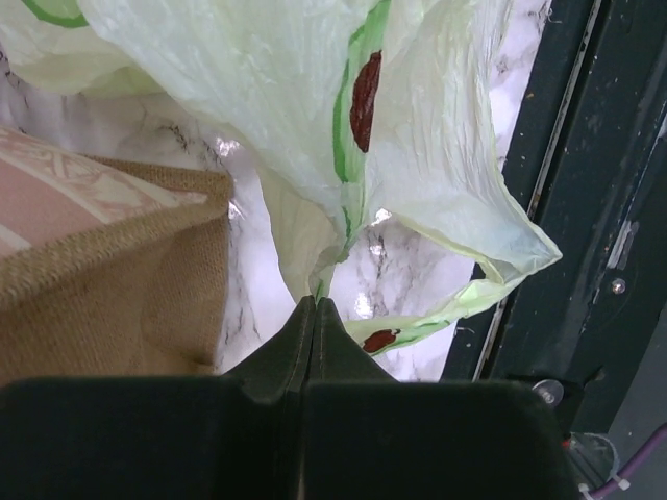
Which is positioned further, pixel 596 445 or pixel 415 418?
pixel 596 445

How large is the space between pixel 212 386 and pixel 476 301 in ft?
0.667

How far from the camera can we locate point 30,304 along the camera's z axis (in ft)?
0.383

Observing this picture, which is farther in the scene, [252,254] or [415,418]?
[252,254]

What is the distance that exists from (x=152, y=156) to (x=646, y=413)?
17.19 inches

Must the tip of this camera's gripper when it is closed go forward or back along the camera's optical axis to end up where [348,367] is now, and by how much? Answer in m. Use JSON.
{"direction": "back", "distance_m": 0.066}

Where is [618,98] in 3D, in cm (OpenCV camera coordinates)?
(18.3, -10.2, 26.1)

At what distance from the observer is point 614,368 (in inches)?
12.92

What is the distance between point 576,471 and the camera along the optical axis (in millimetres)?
362

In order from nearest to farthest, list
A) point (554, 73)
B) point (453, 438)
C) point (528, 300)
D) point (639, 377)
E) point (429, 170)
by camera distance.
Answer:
point (453, 438), point (429, 170), point (554, 73), point (528, 300), point (639, 377)

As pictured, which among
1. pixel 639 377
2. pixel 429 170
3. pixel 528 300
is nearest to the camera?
pixel 429 170

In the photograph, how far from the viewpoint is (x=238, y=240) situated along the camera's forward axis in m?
0.262

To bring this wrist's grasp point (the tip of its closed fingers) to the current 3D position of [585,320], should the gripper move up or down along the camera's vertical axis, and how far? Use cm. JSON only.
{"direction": "down", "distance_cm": 3.1}

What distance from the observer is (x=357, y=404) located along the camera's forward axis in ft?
0.105

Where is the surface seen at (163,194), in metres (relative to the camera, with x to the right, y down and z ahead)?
(-0.089, -0.031, 0.210)

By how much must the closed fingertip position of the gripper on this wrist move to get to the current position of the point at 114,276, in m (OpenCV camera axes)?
(-0.083, -0.010, 0.014)

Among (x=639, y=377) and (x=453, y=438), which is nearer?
(x=453, y=438)

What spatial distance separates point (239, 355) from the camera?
11.36 inches

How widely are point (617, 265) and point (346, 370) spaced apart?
297 mm

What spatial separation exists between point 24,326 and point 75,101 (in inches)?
6.47

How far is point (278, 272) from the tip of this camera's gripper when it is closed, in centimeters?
12.8

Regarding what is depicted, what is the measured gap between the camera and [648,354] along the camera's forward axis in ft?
1.077

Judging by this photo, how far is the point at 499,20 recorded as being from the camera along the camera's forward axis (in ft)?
0.761

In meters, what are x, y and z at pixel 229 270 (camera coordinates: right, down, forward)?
(-0.070, 0.010, 0.268)

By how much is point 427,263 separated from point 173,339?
16.9cm

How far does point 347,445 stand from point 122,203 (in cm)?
16.7

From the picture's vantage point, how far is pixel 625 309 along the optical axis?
0.311m
